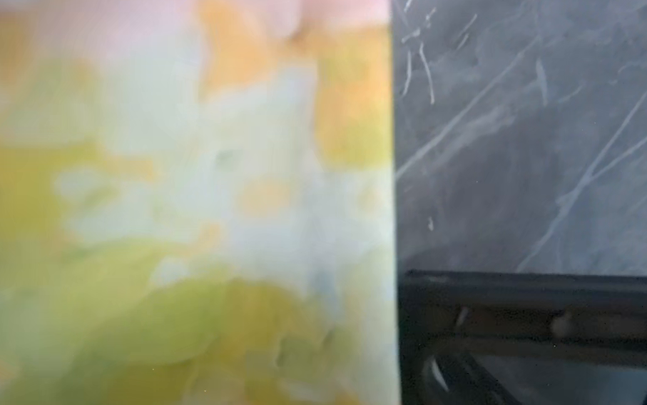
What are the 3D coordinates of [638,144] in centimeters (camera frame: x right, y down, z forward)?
(9.4, -1.6, 13.4)

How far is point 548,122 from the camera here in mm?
127

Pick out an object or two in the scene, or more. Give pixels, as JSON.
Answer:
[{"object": "pastel skirt", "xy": [90, 297]}]

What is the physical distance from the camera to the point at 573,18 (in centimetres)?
13.2

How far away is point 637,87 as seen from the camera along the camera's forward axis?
0.446 ft

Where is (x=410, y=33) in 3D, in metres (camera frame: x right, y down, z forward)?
(0.021, -0.037, 0.118)

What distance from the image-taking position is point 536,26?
0.128 meters

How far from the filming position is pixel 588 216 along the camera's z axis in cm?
12.7

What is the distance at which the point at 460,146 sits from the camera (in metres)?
0.119

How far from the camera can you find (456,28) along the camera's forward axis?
0.398 ft

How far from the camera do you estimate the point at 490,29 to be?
0.124 m
